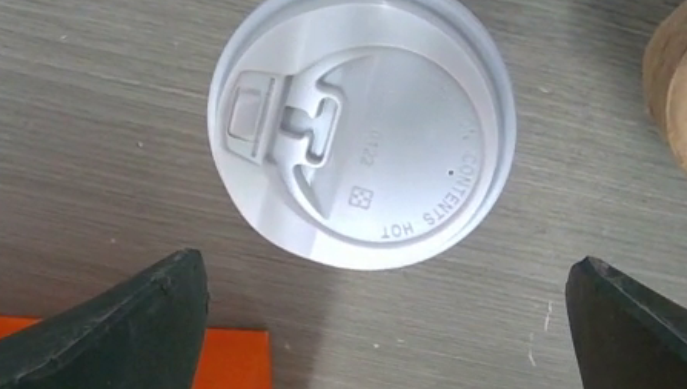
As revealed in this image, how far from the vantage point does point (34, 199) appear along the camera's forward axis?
0.325m

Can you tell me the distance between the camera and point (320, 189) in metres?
0.188

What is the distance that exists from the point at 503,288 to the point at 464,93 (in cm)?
16.3

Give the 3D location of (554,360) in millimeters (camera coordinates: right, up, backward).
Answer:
(106, -83, -326)

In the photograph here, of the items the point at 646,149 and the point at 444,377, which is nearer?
the point at 646,149

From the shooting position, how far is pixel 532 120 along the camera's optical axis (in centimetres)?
27.9

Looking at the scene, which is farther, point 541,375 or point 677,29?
point 541,375

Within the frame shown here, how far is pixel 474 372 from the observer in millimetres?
334

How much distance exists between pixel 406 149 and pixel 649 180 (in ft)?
0.511

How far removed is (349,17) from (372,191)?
4.8 centimetres

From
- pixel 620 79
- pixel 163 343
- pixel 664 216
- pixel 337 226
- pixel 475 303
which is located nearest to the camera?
pixel 163 343

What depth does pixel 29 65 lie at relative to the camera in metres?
0.298

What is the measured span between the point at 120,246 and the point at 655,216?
25.1 cm

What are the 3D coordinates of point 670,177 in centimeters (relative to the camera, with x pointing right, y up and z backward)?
(14.4, 0.7, -28.1)

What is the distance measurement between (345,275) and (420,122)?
0.156 metres

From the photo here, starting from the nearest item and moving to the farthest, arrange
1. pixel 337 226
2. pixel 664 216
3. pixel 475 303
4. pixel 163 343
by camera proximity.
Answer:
pixel 163 343 < pixel 337 226 < pixel 664 216 < pixel 475 303

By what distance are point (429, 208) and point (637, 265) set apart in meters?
0.161

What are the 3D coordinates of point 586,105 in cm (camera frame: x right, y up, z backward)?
(10.3, 3.8, -27.4)

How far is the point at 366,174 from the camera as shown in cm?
18.5

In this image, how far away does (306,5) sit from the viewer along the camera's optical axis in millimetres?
174

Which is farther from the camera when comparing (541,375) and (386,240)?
(541,375)

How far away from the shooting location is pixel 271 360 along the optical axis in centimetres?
34.6

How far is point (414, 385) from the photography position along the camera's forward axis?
1.123 ft
